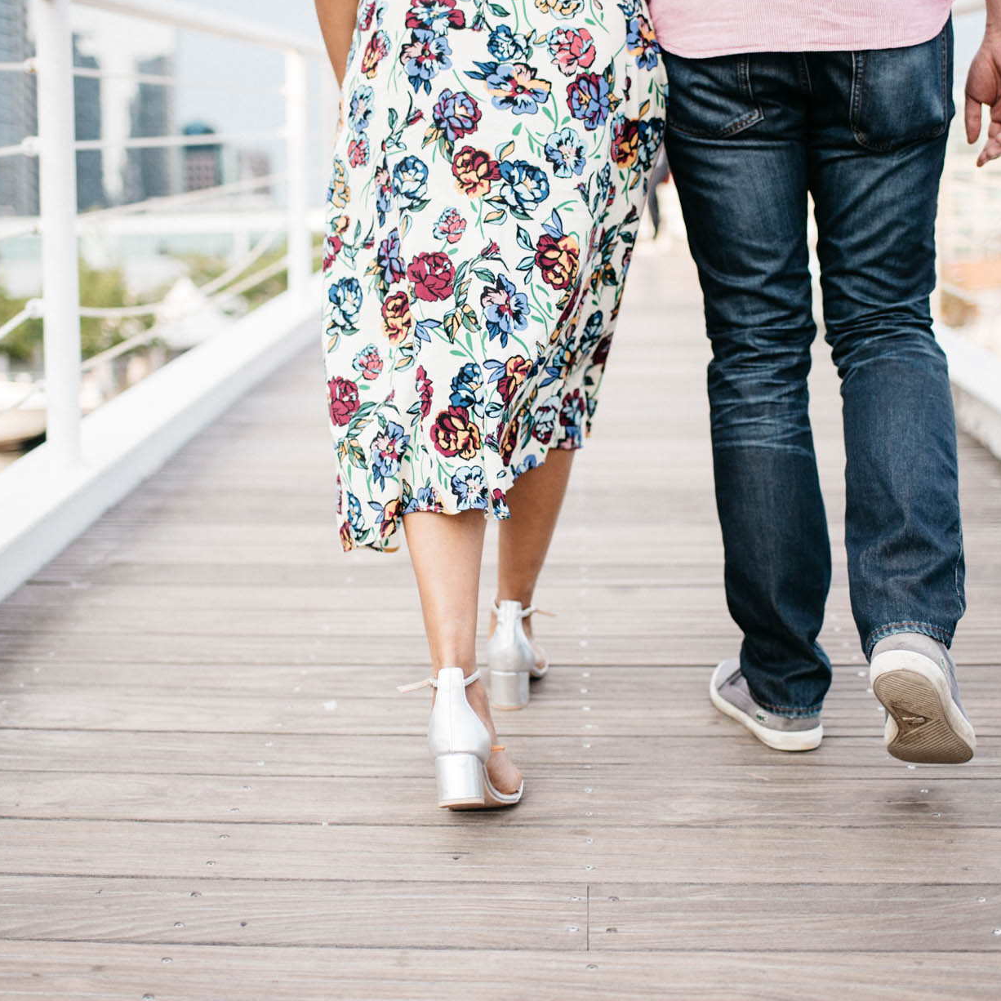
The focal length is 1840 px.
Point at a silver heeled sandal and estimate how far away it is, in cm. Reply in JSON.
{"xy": [461, 745], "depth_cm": 234.8}
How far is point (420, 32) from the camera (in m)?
2.368
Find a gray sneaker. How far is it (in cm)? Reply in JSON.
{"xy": [921, 700], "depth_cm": 229.6}
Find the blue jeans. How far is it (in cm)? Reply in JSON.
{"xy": [867, 335], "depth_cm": 249.0}
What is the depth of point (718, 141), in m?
2.461
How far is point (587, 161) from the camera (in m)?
2.396
